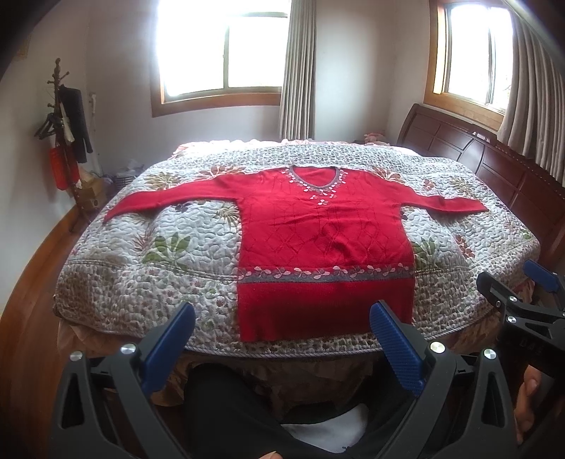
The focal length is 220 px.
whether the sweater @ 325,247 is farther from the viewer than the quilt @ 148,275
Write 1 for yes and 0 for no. 1
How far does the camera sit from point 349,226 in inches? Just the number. 19.8
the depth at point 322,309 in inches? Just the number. 15.1
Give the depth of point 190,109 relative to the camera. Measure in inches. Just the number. 73.2
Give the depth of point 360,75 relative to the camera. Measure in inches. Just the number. 66.9
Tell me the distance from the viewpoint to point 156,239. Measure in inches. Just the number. 17.1
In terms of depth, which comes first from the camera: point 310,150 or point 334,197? point 334,197
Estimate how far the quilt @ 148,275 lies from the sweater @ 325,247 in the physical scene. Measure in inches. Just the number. 14.7
